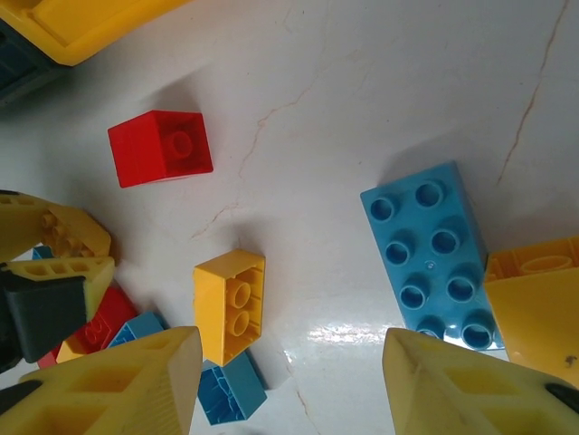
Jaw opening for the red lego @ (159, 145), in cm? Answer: approximately 3.1 cm
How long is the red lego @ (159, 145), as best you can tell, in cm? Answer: approximately 4.8 cm
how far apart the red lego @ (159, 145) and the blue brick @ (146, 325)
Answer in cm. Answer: approximately 12.7 cm
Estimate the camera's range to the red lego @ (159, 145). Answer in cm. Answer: approximately 16.3 cm
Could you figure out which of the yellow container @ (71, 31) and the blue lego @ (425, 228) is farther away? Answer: the yellow container
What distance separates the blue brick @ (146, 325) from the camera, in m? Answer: approximately 0.229 m
